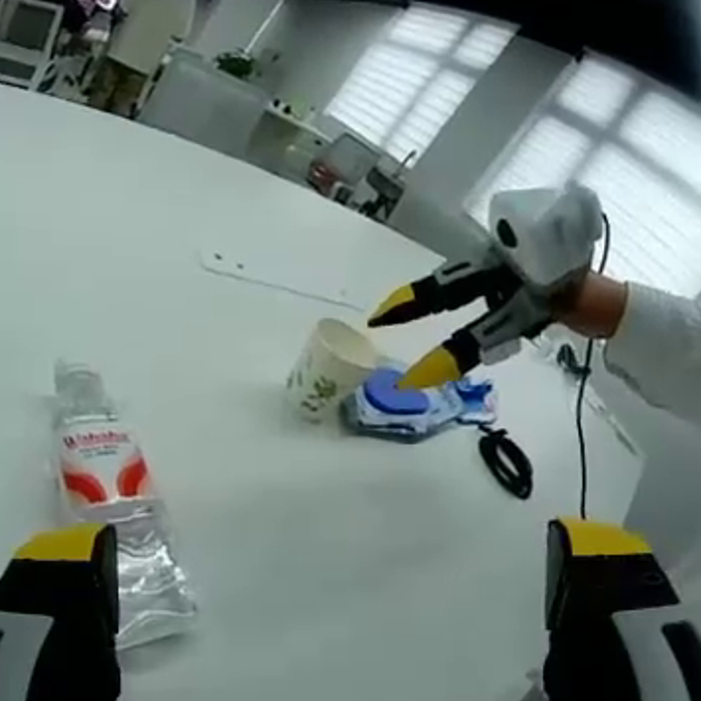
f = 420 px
In camera coordinates, the white paper cup has a depth of 0.359 meters.
Lengthwise, the white paper cup comes in at around 0.092 meters.
Measured across, the white paper cup comes to 0.054 meters.
